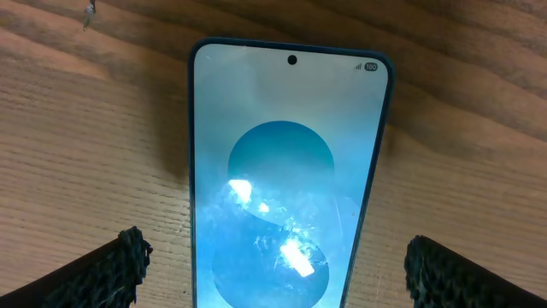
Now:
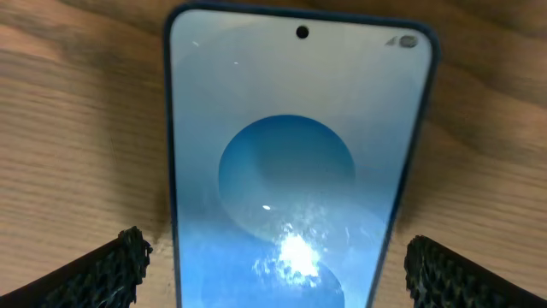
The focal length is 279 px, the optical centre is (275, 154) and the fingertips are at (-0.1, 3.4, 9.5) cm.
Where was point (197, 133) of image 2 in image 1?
[213, 134]
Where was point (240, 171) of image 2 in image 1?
[246, 164]
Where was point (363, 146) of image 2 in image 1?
[340, 146]
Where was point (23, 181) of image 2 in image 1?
[71, 173]
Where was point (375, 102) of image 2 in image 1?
[348, 112]
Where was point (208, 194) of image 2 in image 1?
[221, 183]
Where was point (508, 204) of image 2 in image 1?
[459, 192]
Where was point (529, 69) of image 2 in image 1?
[467, 86]
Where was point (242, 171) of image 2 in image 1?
[247, 164]
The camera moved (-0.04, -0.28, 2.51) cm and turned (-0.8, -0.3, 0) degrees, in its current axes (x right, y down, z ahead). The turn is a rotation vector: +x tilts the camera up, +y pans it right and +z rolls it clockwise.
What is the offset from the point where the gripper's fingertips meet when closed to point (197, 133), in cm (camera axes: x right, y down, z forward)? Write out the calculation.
Same point in image 1: (213, 134)
Lens distortion: small
Without the rotation = (213, 134) rotated by (0.8, 0.3, 0) degrees = (214, 130)
Shift in x = 214 - 197 = 17 px
Pixels from centre = 214 - 275 = -61 px
Depth = (focal length * move right - pixels from centre * move ahead) / shift = (279 * (-0.04) - (-61) * 2.51) / 17 = (-11.16 - (-153.11)) / 17 = 141.95 / 17 = 8.3 cm
Right of the camera = (x - centre x) * depth / focal length = (197 - 275) * 8.3 / 279 = -2.3 cm
Down from the camera = (y - centre y) * depth / focal length = (133 - 154) * 8.3 / 279 = -0.6 cm
Offset = (right, down, depth) - fingertips = (-2.3, -0.6, 8.3) - (-0.1, 3.4, 9.5) = (-2.2, -4.0, -1.2) cm
If I closed now, would that point be between the fingertips? no
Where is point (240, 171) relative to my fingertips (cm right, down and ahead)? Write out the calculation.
Same point in image 1: (246, 164)
Lens distortion: small
Without the rotation = (246, 164) rotated by (0.8, 0.3, 0) degrees = (247, 160)
Shift in y = 160 - 171 = -11 px
Pixels from centre = 160 - 154 = 6 px
Depth = (focal length * move down - pixels from centre * move ahead) / shift = (279 * (-0.28) - 6 * 2.51) / (-11) = (-78.12 - 15.06) / (-11) = -93.18 / (-11) = 8.5 cm
Right of the camera = (x - centre x) * depth / focal length = (240 - 275) * 8.5 / 279 = -1.1 cm
Down from the camera = (y - centre y) * depth / focal length = (171 - 154) * 8.5 / 279 = 0.5 cm
Offset = (right, down, depth) - fingertips = (-1.1, 0.5, 8.5) - (-0.1, 3.4, 9.5) = (-1.0, -2.9, -1.0) cm
If I closed now, would that point be between the fingertips? no
